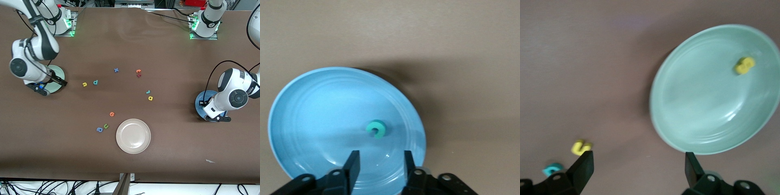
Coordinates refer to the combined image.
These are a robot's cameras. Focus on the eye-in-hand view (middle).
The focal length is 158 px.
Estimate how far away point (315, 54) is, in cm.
18.7
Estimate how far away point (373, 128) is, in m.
0.21
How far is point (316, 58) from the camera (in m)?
0.19
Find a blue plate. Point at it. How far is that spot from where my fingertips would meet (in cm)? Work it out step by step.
Where the fingertips would meet: at (381, 158), depth ~ 16.4 cm
Blue plate: at (309, 122), depth ~ 21.0 cm
Forward = object depth - fingertip depth = 21.0 - 16.4 = 4.6 cm
Right of the fingertips ~ -10.0 cm
Down from the fingertips ~ -3.1 cm
Straight-line distance = sqrt(forward**2 + right**2 + down**2) = sqrt(4.6**2 + (-10.0)**2 + (-3.1)**2) = 11.4 cm
